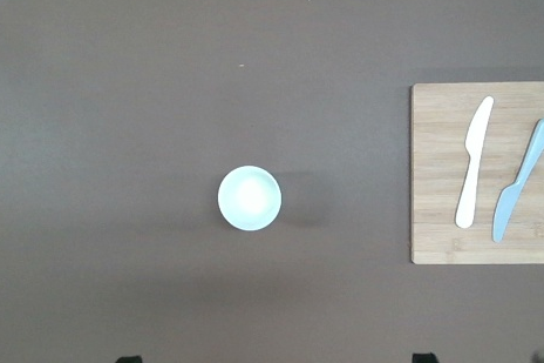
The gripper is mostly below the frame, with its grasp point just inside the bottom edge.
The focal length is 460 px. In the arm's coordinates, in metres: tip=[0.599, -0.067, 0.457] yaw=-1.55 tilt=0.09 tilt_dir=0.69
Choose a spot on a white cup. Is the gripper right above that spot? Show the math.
White cup: pixel (249, 190)
Spot straight below the gripper: (316, 225)
Offset right in the picture ≈ -0.077 m
Offset up in the picture ≈ 0.051 m
Picture right, in the arm's axes = (cos(yaw), sin(yaw)) = (cos(-1.55), sin(-1.55)) = (0.021, -1.000)
Picture up, in the arm's axes = (-sin(yaw), cos(yaw)) = (1.000, 0.021)
Move = offset right · picture right + offset up · picture up = -0.077 · (0.021, -1.000) + 0.051 · (1.000, 0.021) = (0.049, 0.078) m
Target = tip + move = (0.599, -0.067) + (0.049, 0.078) = (0.648, 0.011) m
Distance to move = √(0.049² + 0.078²) = 0.092 m
Lined up (within 0.02 m)? 0.092 ≥ 0.02, so no
